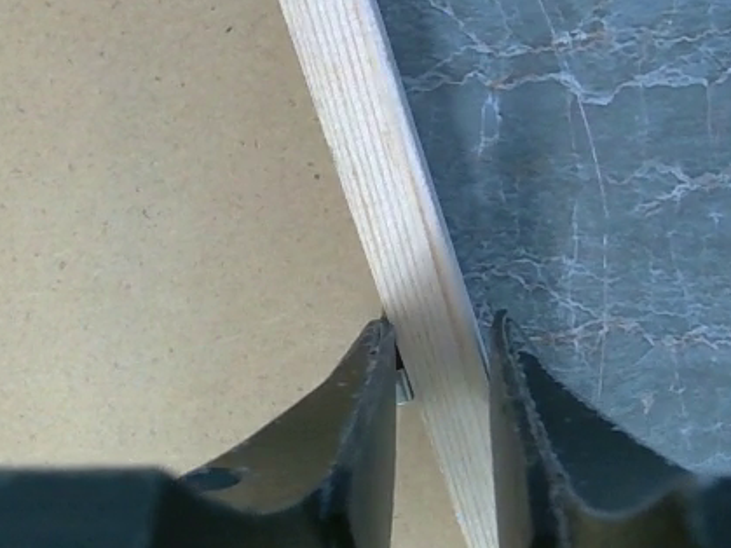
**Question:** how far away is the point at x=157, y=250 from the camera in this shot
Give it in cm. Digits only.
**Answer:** 15.7

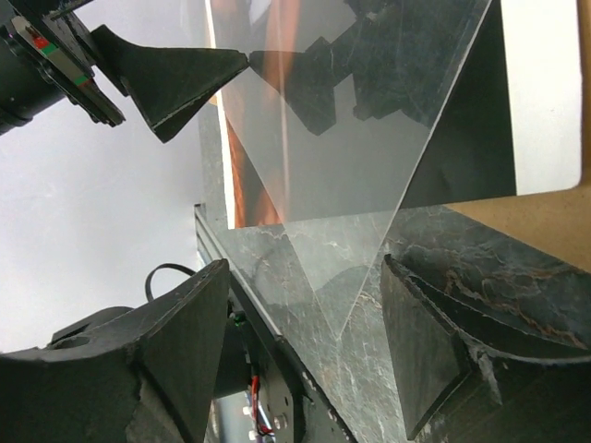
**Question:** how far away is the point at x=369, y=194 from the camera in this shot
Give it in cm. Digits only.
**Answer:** 15.5

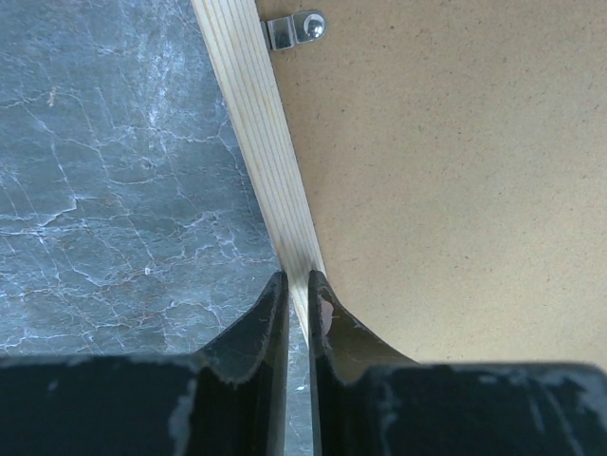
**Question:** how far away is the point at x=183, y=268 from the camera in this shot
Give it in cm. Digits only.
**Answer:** 16.7

